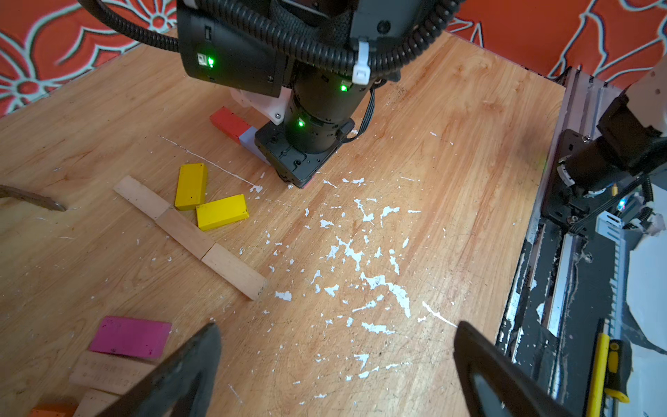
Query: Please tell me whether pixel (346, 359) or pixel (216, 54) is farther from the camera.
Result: Pixel (346, 359)
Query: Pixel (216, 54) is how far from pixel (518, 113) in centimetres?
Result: 51.9cm
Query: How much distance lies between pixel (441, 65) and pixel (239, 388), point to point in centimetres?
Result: 59.3cm
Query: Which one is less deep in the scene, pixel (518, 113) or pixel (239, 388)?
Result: Pixel (239, 388)
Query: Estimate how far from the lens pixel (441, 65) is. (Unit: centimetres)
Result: 48.4cm
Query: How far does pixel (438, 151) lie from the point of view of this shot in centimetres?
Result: 38.5cm
